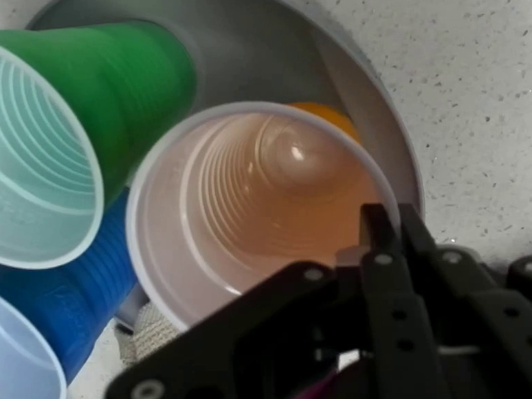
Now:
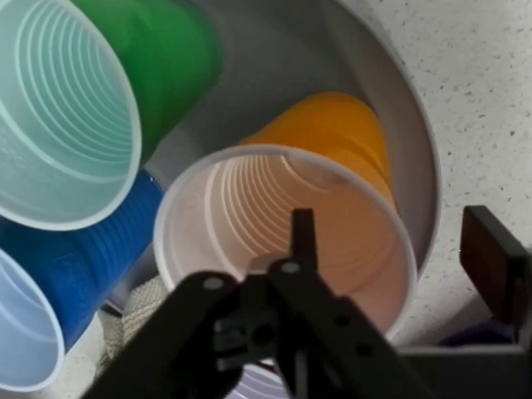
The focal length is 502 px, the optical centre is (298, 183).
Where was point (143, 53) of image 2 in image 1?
[94, 92]
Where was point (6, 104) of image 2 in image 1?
out of view
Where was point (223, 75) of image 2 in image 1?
[196, 93]
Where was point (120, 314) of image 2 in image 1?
[132, 332]
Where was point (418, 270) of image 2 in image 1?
hidden
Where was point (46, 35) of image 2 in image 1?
[13, 79]
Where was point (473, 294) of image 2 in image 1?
hidden
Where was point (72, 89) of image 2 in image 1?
[46, 127]
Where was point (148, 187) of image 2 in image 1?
hidden
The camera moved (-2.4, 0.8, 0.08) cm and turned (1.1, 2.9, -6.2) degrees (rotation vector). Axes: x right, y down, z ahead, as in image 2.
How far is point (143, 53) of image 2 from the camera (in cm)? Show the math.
Same point in image 1: (94, 92)
Lens distortion: small
Without the rotation = (94, 92) rotated by (-1.1, -2.9, 6.2) degrees = (75, 77)
Disparity in x = 75 − 143 = -68 px
Pixels from centre = 75 − 298 = -223 px
Depth = (focal length × move right − pixels from centre × move ahead) ÷ disparity = (502 × (-2.4) − (-223) × 0.08) ÷ (-68) = (-1204.8 − (-17.84)) ÷ (-68) = -1186.96 ÷ (-68) = 17.5 cm
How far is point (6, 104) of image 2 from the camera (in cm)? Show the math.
Same point in image 1: out of view, so can't triangulate
Estimated depth ≈ 21.2 cm
